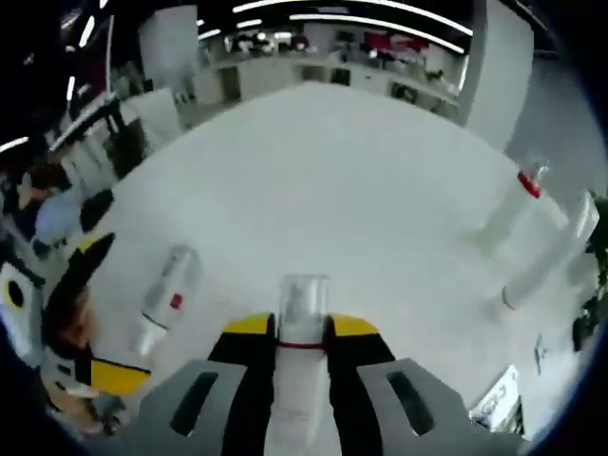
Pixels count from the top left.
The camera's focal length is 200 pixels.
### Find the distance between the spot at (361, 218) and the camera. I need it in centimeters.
24.0

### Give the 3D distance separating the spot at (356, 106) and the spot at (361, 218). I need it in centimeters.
49.8

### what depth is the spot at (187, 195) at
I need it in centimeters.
26.2

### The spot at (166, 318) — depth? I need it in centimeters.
13.7

